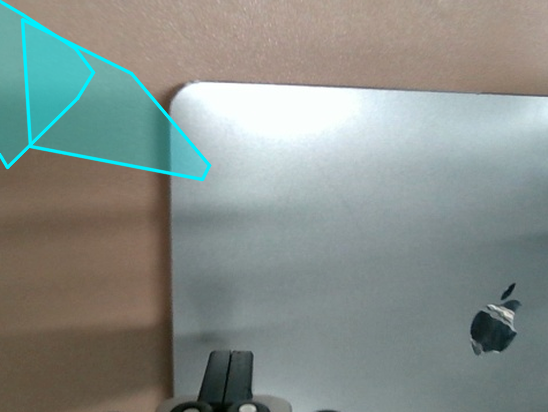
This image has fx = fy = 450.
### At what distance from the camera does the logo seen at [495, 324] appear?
About 226 mm.

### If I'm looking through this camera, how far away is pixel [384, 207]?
About 184 mm.

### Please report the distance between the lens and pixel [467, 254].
About 207 mm.

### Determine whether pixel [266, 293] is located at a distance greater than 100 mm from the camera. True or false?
True.

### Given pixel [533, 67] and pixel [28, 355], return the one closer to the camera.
Pixel [28, 355].

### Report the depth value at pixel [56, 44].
About 133 mm.

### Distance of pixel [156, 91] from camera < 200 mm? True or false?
True.

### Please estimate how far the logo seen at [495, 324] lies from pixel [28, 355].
About 211 mm.

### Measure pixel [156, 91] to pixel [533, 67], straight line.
About 161 mm.

